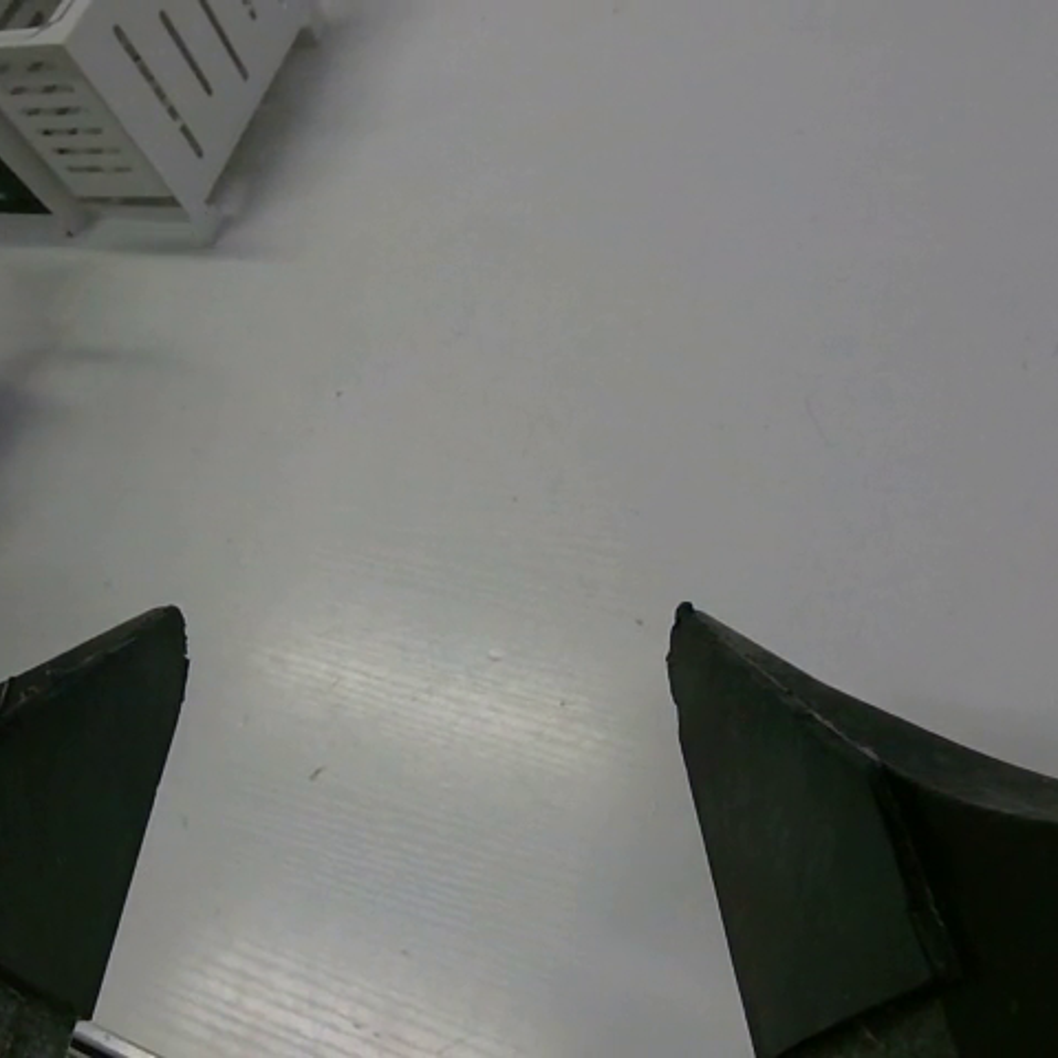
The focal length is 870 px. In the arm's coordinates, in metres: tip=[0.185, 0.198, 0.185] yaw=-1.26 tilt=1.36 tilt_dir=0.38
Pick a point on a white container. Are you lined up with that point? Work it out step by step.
White container: pixel (115, 104)
Where the gripper would land if lowered straight down: (605, 803)
Gap right in the image ≈ -0.196 m
Gap up in the image ≈ 0.319 m
Image right, in the arm's axes = (cos(yaw), sin(yaw)) = (cos(-1.26), sin(-1.26)) = (0.306, -0.952)
Image up, in the arm's axes = (-sin(yaw), cos(yaw)) = (0.952, 0.306)
Move = gap right × image right + gap up × image up = -0.196 × (0.306, -0.952) + 0.319 × (0.952, 0.306) = (0.244, 0.284) m
New position = tip + move = (0.185, 0.198) + (0.244, 0.284) = (0.429, 0.482) m
Distance to move = √(0.244² + 0.284²) = 0.374 m
Lined up (within 0.02 m)? 0.374 ≥ 0.02, so no
